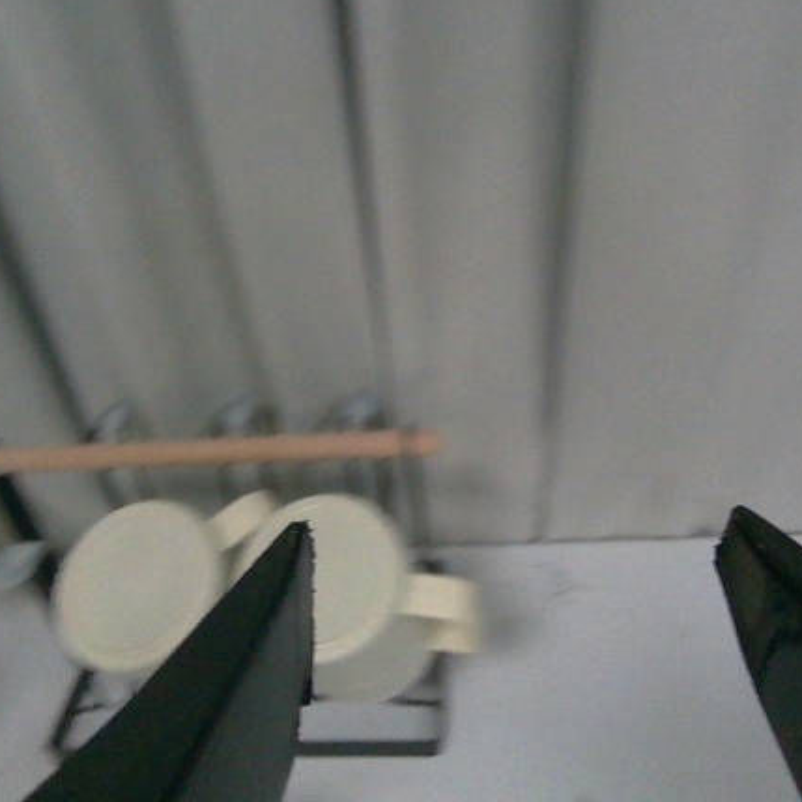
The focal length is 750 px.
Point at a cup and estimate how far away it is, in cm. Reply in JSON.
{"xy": [387, 615], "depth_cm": 29.4}
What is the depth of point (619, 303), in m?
0.363
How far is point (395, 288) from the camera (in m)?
0.357
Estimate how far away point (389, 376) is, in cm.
39.5
